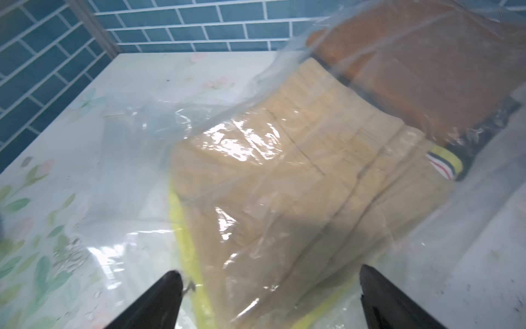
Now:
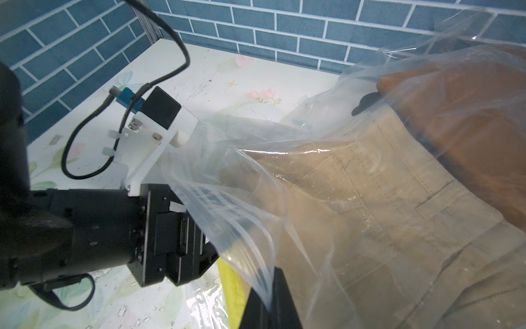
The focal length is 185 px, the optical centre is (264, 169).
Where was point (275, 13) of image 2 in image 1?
[217, 5]
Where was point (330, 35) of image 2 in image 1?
[271, 15]
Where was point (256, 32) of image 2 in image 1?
[205, 27]
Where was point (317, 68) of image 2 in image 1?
[268, 50]
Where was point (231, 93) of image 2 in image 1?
[188, 87]
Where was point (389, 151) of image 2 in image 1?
[311, 94]
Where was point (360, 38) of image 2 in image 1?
[298, 11]
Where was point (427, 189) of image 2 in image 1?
[343, 116]
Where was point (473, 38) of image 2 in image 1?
out of view
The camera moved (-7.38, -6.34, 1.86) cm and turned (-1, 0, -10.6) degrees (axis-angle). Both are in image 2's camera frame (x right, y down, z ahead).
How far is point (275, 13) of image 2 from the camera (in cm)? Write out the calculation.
Same point in image 1: (217, 5)
Lens distortion: small, but non-square pixels can throw off triangulation
Depth by eye ≈ 45.1 cm
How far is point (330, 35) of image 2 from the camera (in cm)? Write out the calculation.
Same point in image 1: (271, 15)
Lens distortion: small, but non-square pixels can throw off triangulation
Depth by eye ≈ 44.0 cm
